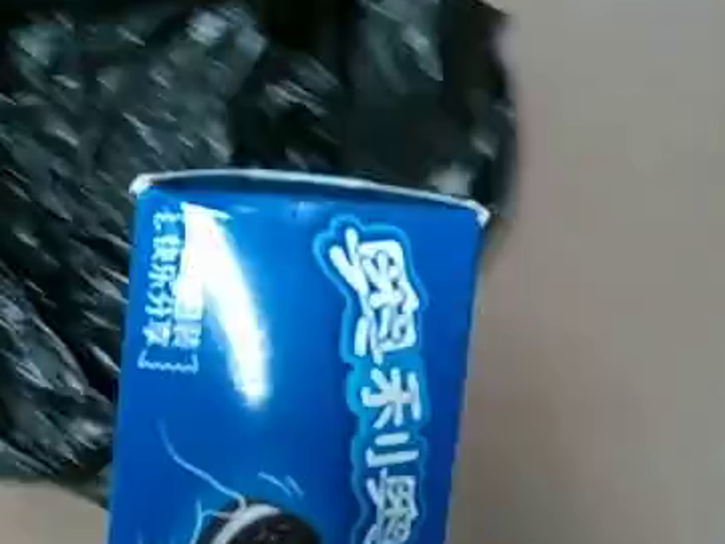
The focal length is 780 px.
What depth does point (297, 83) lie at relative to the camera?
1.004 ft

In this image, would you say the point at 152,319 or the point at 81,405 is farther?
the point at 81,405

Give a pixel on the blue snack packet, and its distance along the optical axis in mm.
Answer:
(284,508), 93 mm

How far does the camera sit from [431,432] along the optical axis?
3.85 inches

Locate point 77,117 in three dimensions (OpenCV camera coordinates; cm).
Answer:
(-15.4, -8.3, 42.6)

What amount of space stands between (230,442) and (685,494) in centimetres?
33.0

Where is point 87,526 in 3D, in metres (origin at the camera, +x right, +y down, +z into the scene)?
(-0.173, 0.160, 0.470)

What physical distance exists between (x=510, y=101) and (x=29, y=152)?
0.263 meters

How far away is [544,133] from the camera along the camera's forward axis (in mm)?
363

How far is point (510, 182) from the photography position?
36.5cm

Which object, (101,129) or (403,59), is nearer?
(403,59)

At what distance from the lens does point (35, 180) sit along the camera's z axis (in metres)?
0.439

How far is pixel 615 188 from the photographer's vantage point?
0.358 metres

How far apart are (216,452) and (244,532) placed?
11mm

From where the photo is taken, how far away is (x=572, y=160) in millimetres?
361

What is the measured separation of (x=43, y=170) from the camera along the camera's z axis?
17.19 inches

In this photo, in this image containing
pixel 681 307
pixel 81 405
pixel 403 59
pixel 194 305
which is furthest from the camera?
pixel 81 405

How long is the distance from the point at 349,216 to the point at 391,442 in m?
0.028
